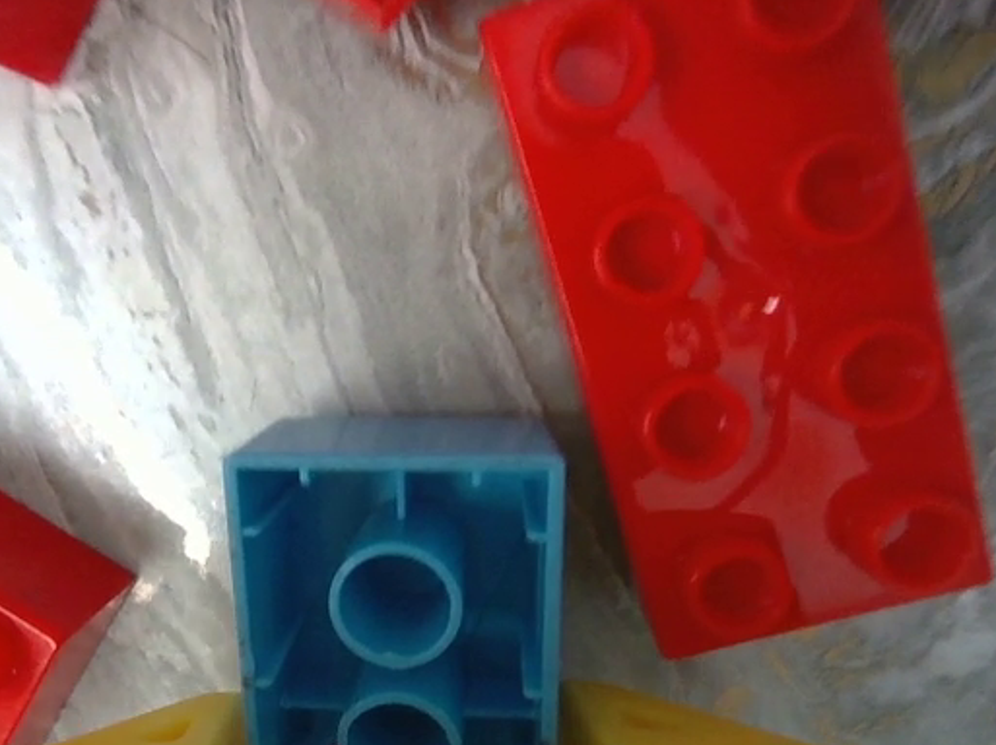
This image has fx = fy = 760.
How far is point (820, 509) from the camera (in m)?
0.070
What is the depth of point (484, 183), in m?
0.086
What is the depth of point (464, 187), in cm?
8.6
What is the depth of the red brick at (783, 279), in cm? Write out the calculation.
Actual size ≈ 3.1 cm
Opposite edges: (570, 332), (926, 245)
Apparent size = √((926 − 570)² + (332 − 245)²) = 366 px
Distance from the camera = focal length × actual size ÷ apparent size = 760 × 3.1 ÷ 366 = 6.4 cm
